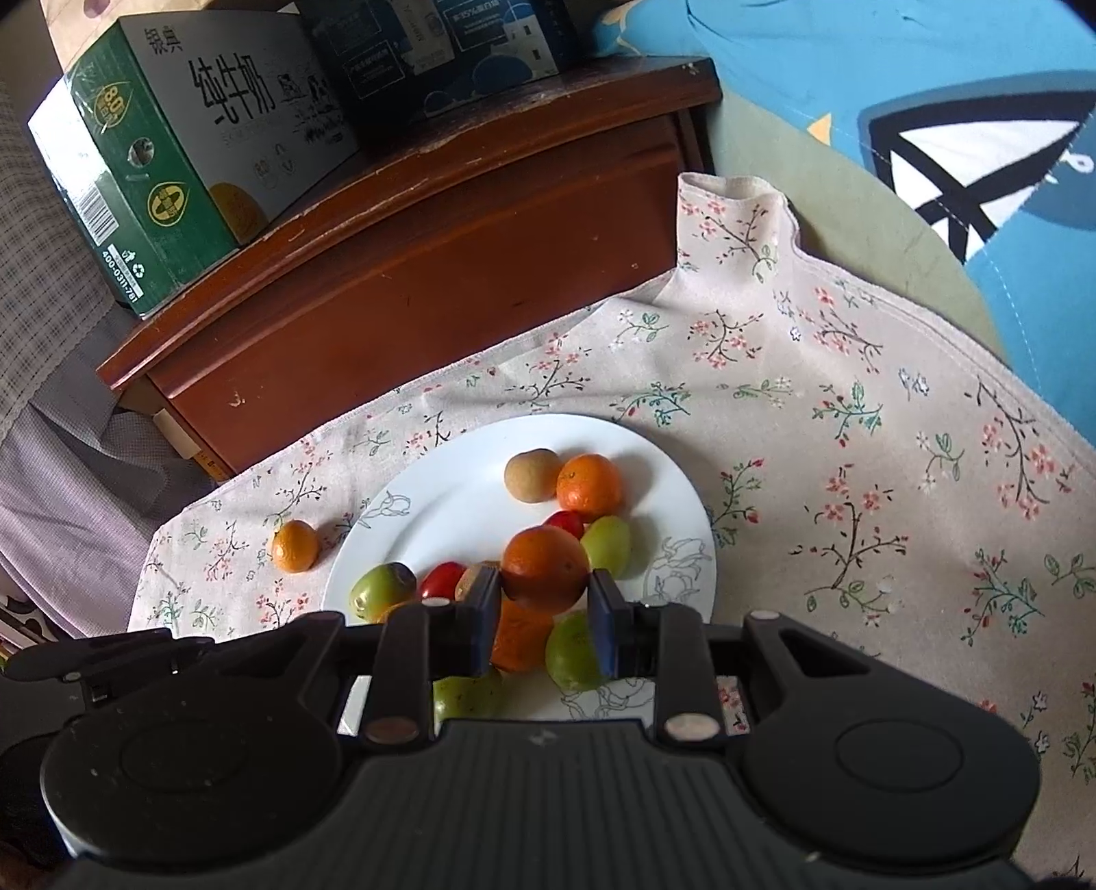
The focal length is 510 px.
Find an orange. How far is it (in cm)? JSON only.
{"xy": [546, 569], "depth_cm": 13.7}
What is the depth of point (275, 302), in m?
0.302
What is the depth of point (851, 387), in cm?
23.8
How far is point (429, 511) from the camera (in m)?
0.288
